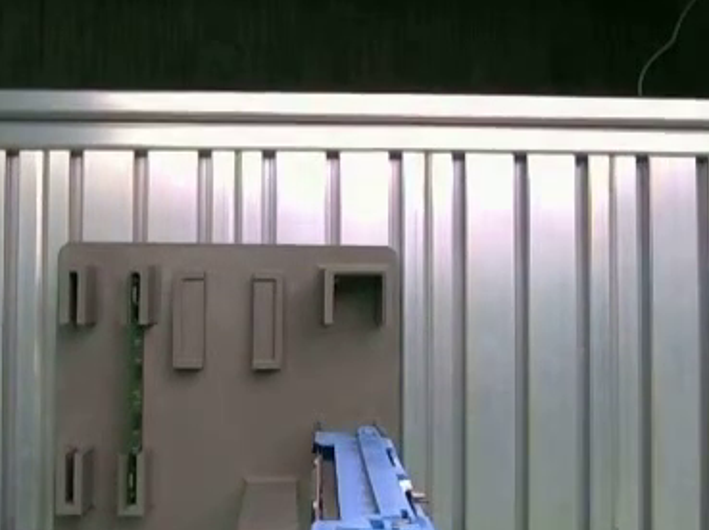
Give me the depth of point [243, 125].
From the viewpoint of this photo, point [243, 125] is 473 mm away.
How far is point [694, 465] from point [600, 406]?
In the real scene, point [694, 465] and point [600, 406] are separated by 73 mm, point to point.
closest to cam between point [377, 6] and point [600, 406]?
Point [377, 6] and point [600, 406] differ in depth, and the closer of them is point [600, 406].
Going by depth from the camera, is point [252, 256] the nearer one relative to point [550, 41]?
Yep
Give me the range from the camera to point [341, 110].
The range from the camera to point [341, 110] is 478 mm.
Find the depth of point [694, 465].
Along the camera's viewing axis, point [694, 465] is 490 mm out.
